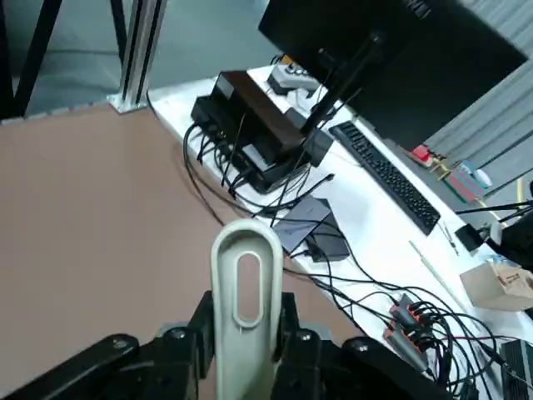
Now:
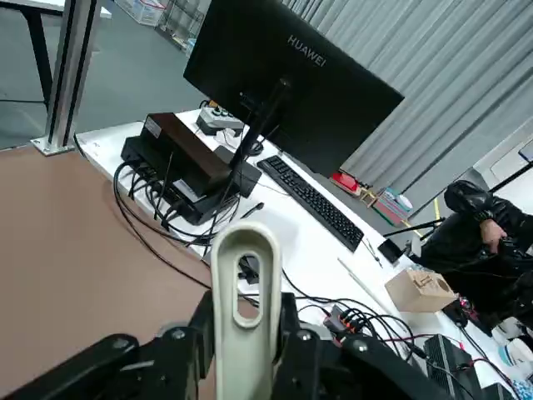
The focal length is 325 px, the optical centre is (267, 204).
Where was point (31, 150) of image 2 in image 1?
[105, 107]
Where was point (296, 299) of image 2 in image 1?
[363, 283]
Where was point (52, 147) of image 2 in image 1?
[126, 104]
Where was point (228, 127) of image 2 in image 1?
[301, 87]
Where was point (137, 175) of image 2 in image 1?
[207, 138]
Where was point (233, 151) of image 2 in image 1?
[305, 115]
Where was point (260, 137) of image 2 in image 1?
[338, 102]
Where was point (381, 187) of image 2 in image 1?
[456, 159]
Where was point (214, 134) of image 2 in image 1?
[285, 94]
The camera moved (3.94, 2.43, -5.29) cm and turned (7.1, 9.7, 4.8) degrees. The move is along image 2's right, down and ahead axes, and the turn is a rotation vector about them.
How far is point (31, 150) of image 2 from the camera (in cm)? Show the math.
Same point in image 1: (105, 107)
Lens distortion: small
Without the rotation = (105, 107) rotated by (-7.1, -9.7, -4.8) degrees = (28, 159)
Disparity in y = 159 - 150 = 9 px, too small to triangulate
Depth ≈ 66.8 cm
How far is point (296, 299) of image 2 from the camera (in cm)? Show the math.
Same point in image 1: (363, 283)
Lens distortion: small
Without the rotation = (363, 283) rotated by (-7.1, -9.7, -4.8) degrees = (316, 317)
Disparity in x = 316 - 296 = 20 px
Pixels from centre = 316 - 267 = 49 px
Depth = (focal length × move right - pixels from centre × move ahead) / disparity = (325 × 3.94 - 49 × (-5.29)) / 20 = (1280.5 - (-259.21)) / 20 = 1539.71 / 20 = 77.0 cm
